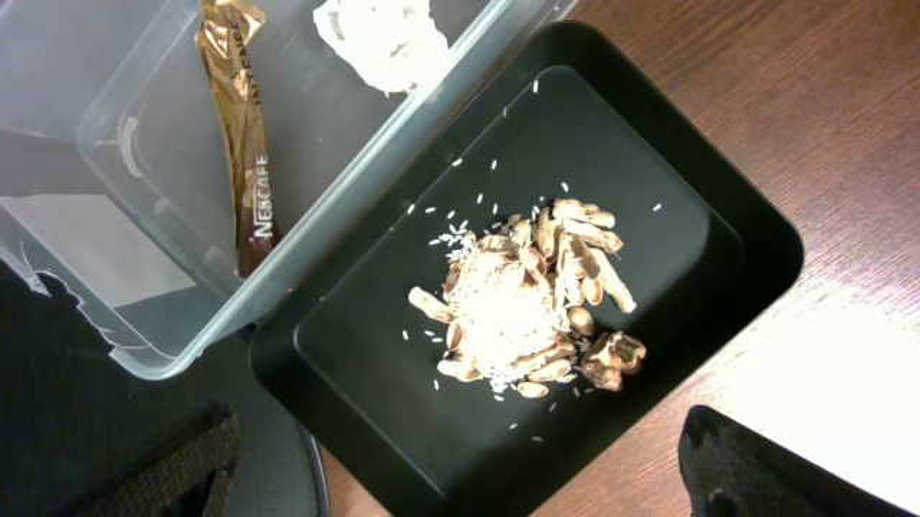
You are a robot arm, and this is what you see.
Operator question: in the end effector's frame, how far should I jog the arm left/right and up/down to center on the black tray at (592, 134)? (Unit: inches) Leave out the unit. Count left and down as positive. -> (-3.2, -0.9)
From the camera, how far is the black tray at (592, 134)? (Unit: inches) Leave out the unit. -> 11.0
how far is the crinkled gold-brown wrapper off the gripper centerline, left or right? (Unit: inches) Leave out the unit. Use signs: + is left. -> 4.9
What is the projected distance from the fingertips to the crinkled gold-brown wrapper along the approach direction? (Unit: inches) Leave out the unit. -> 7.9
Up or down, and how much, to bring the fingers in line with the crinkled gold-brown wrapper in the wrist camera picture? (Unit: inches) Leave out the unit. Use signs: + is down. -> -0.5
